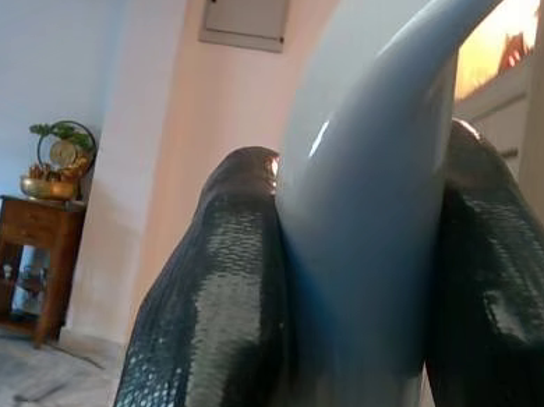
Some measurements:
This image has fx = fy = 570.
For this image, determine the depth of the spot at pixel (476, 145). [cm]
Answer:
Depth: 8.0 centimetres.
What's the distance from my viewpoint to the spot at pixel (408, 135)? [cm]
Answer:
It's 6.2 centimetres away.
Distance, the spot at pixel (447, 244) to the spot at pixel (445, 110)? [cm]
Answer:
It comes to 1.6 centimetres.
